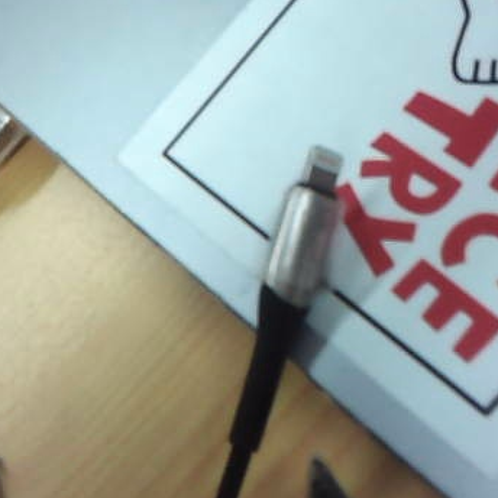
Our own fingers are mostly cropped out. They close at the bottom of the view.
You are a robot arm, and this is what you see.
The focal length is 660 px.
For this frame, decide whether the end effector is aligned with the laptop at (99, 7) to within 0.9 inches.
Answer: no
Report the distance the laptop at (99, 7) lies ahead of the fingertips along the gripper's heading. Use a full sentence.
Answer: Ignoring sideways offset, the laptop at (99, 7) is ahead of the fingertips along the gripper's axis by 0.097 meters.
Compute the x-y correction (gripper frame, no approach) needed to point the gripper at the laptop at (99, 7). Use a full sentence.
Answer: Aligning the claw with the laptop at (99, 7) in the tool frame takes 0.018 meters left and 0.049 meters up.
